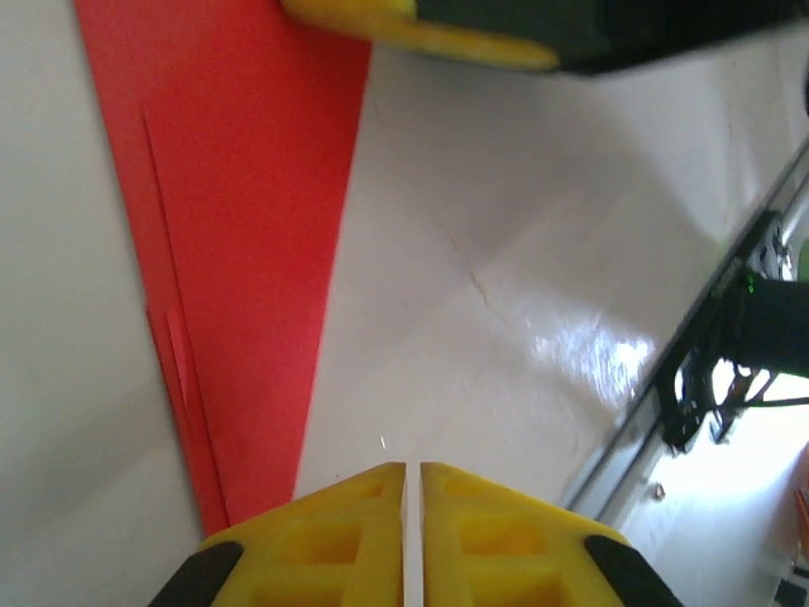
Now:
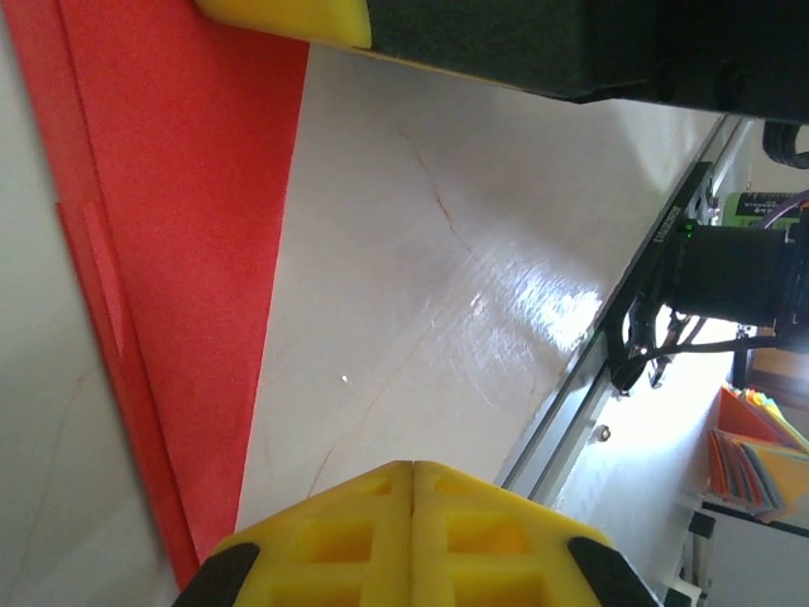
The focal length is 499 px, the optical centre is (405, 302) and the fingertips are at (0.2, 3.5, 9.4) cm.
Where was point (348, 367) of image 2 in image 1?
[386, 430]
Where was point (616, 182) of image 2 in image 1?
[663, 243]
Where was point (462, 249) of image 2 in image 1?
[496, 320]
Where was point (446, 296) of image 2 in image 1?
[482, 364]
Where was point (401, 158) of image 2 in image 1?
[437, 244]
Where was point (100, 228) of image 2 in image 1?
[179, 327]
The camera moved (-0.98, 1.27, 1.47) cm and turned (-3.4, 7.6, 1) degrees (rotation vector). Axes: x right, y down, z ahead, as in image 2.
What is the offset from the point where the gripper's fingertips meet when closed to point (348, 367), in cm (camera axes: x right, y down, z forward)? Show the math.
In image 1: (386, 430)
Lens distortion: small
Corrected for the turn = (386, 430) rotated by (3.4, -7.6, -1) degrees = (322, 401)
Shift in y = 401 - 367 = 34 px
Pixels from centre = 401 - 302 = 99 px
Depth = (focal length × move down - pixels from centre × move ahead) / shift = (499 × 1.27 - 99 × 1.47) / 34 = (633.73 - 145.53) / 34 = 488.2 / 34 = 14.4 cm
Right of the camera = (x - centre x) × depth / focal length = (348 - 405) × 14.4 / 499 = -1.6 cm
Down from the camera = (y - centre y) × depth / focal length = (367 - 302) × 14.4 / 499 = 1.9 cm
From the fingertips = (right, down, depth) - fingertips = (-1.6, 1.9, 14.4) - (0.2, 3.5, 9.4) = (-1.8, -1.6, 5.0) cm
Between the fingers? no
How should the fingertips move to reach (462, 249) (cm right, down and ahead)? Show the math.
In image 1: (496, 320)
Lens distortion: small
Corrected for the turn = (496, 320) rotated by (3.4, -7.6, -1) degrees = (429, 289)
Shift in y = 289 - 249 = 40 px
Pixels from centre = 289 - 302 = -13 px
Depth = (focal length × move down - pixels from centre × move ahead) / shift = (499 × 1.27 - (-13) × 1.47) / 40 = (633.73 - (-19.11)) / 40 = 652.84 / 40 = 16.3 cm
Right of the camera = (x - centre x) × depth / focal length = (462 - 405) × 16.3 / 499 = 1.9 cm
Down from the camera = (y - centre y) × depth / focal length = (249 - 302) × 16.3 / 499 = -1.7 cm
From the fingertips = (right, down, depth) - fingertips = (1.9, -1.7, 16.3) - (0.2, 3.5, 9.4) = (1.7, -5.2, 6.9) cm
Between the fingers? no
